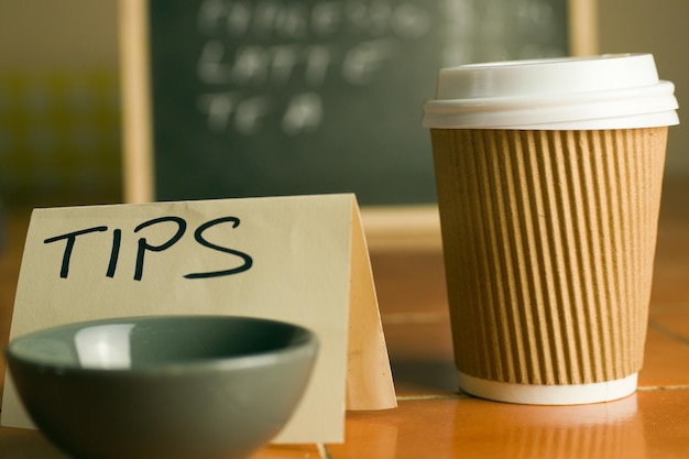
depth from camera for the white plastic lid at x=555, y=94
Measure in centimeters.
Its depth is about 55.5 cm.
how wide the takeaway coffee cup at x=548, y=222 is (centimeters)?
Somewhere near 7.9 cm.
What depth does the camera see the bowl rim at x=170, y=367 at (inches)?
Depth: 17.4 in.
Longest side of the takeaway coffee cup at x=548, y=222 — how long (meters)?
It's about 0.129 m long.
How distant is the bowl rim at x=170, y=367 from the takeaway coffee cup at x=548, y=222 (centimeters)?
I get 18.1 cm.
